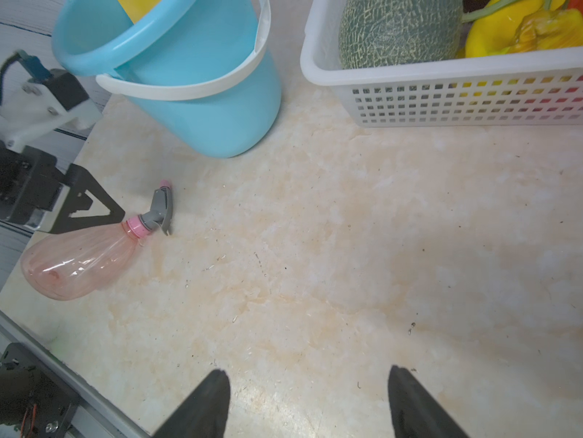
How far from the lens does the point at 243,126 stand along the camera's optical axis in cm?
32.3

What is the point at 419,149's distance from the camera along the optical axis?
0.891ft

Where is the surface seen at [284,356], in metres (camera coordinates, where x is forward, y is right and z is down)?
(0.253, -0.007, 0.135)

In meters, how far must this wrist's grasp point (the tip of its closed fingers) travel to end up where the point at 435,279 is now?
0.18

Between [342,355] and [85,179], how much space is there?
31.1cm

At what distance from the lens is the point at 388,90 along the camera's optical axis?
22.8 centimetres

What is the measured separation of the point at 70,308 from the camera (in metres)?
0.41

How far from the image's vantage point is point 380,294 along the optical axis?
237 mm

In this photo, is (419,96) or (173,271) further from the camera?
(173,271)

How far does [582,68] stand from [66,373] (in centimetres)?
62.9

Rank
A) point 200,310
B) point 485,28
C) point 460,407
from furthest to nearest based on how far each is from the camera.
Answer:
1. point 200,310
2. point 485,28
3. point 460,407

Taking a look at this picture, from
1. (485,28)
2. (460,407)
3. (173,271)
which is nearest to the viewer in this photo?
(460,407)

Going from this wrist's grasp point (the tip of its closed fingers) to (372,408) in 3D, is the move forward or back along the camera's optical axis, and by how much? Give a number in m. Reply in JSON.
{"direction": "forward", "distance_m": 0.115}

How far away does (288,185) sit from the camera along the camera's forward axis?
325mm

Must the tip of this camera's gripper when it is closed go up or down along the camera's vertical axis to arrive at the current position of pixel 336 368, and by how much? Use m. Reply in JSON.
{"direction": "down", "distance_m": 0.080}

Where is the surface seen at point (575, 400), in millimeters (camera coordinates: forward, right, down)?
(160, 212, 125)

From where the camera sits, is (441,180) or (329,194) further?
(329,194)

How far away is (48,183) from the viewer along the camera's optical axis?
0.797 feet

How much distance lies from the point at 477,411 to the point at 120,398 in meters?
0.39

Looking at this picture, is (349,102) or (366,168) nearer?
(349,102)

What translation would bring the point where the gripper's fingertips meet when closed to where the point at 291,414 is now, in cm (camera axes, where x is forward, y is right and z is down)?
(14.0, -0.7, 12.3)

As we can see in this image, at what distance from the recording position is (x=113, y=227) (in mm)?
365

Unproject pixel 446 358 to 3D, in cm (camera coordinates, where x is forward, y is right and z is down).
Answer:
(19.8, 13.5, 11.3)

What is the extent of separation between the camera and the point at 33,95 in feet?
0.80

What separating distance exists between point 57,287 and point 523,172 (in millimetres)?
556

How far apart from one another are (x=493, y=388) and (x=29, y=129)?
449 millimetres

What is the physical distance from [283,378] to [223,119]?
276 millimetres
